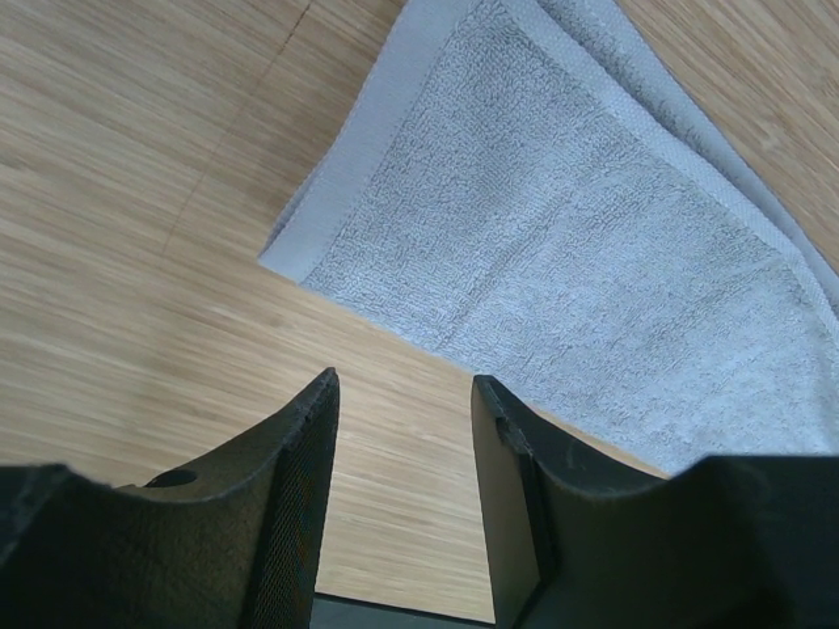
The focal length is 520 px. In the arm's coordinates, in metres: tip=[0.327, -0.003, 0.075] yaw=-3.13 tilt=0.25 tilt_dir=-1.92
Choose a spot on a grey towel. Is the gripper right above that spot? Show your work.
Grey towel: pixel (522, 202)
Spot straight below the gripper: (396, 276)
Error right in the image ≈ 0.044 m
Error up in the image ≈ 0.028 m
Image right, in the arm's axes = (cos(yaw), sin(yaw)) = (cos(-3.13), sin(-3.13)) = (-1.000, -0.012)
Image up, in the arm's axes = (-sin(yaw), cos(yaw)) = (0.012, -1.000)
Move = error right × image right + error up × image up = 0.044 × (-1.000, -0.012) + 0.028 × (0.012, -1.000) = (-0.044, -0.029) m
New position = tip + move = (0.327, -0.003) + (-0.044, -0.029) = (0.283, -0.032) m
Distance to move = √((-0.044)² + (-0.029)²) = 0.053 m
Lined up (within 0.02 m)? 0.053 ≥ 0.02, so no
